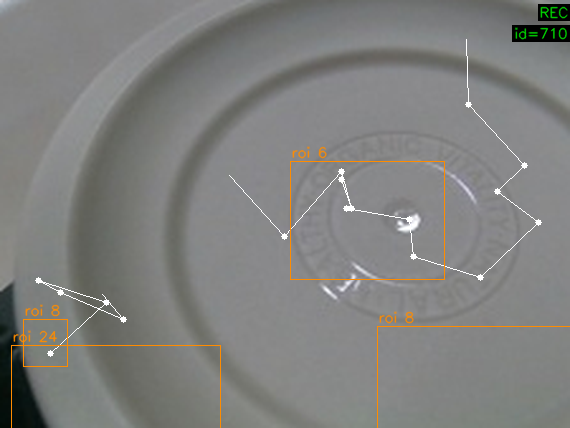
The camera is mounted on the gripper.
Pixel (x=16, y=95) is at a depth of 118 mm.
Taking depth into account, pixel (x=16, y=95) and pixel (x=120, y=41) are 25 mm apart.
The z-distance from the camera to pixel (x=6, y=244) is 133 mm.
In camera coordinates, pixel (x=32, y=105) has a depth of 121 mm.
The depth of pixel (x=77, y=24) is 118 mm.
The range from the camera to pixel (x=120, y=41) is 126 mm.
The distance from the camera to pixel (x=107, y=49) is 125 mm.
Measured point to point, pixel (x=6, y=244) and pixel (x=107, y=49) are 51 mm apart.
